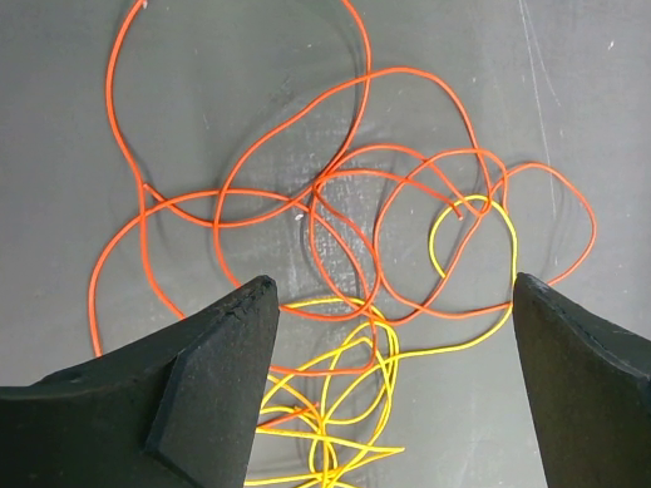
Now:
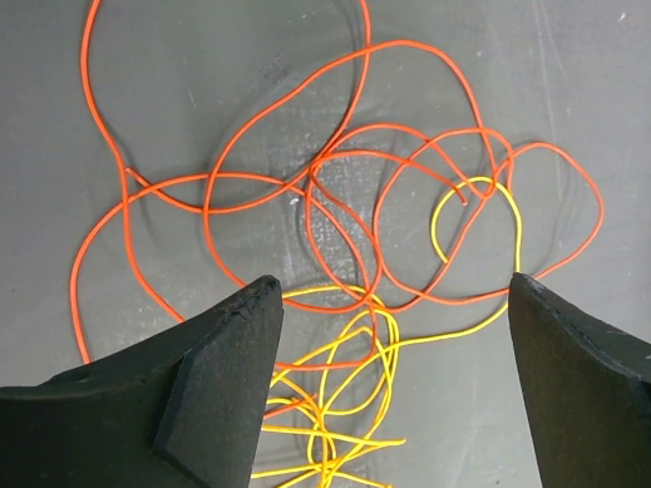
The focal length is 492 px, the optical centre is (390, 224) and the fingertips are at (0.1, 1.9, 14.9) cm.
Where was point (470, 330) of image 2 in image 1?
[469, 344]
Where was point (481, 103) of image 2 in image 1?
[476, 125]
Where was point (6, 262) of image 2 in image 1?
[32, 271]
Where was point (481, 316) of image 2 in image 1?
[478, 331]
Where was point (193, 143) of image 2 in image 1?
[206, 162]
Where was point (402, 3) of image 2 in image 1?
[400, 33]
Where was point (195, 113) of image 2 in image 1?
[207, 134]
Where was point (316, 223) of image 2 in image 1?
[320, 238]
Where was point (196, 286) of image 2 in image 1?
[205, 295]
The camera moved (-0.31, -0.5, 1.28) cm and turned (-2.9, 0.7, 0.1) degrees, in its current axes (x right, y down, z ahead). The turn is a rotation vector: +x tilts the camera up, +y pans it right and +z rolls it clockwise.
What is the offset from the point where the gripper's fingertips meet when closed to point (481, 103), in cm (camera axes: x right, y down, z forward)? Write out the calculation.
Same point in image 1: (476, 125)
Lens distortion: small
With the camera's turn undone = (476, 125) rotated by (2.9, -0.7, -0.1) degrees = (471, 99)
Parallax in x = 471 - 481 = -10 px
Pixels from centre = 471 - 390 = 81 px
Depth = (focal length × move right - pixels from centre × move ahead) / parallax = (492 × (-0.31) - 81 × 1.28) / (-10) = (-152.52 - 103.68) / (-10) = -256.2 / (-10) = 25.6 cm
Right of the camera = (x - centre x) × depth / focal length = (481 - 390) × 25.6 / 492 = 4.7 cm
Down from the camera = (y - centre y) × depth / focal length = (103 - 224) × 25.6 / 492 = -6.3 cm
From the fingertips = (right, down, depth) - fingertips = (4.7, -6.3, 25.6) - (0.1, 1.9, 14.9) = (4.6, -8.2, 10.7) cm
Between the fingers? no
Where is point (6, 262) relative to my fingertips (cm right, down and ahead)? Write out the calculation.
Same point in image 1: (32, 271)
Lens distortion: small
With the camera's turn undone = (32, 271) rotated by (2.9, -0.7, -0.1) degrees = (24, 247)
Parallax in x = 24 - 6 = 18 px
Pixels from centre = 24 - 390 = -366 px
Depth = (focal length × move right - pixels from centre × move ahead) / parallax = (492 × (-0.31) - (-366) × 1.28) / 18 = (-152.52 - (-468.48)) / 18 = 315.96 / 18 = 17.6 cm
Right of the camera ≈ -14.0 cm
Down from the camera ≈ 1.4 cm
From the fingertips = (right, down, depth) - fingertips = (-14.0, 1.4, 17.6) - (0.1, 1.9, 14.9) = (-14.1, -0.5, 2.7) cm
Between the fingers? no
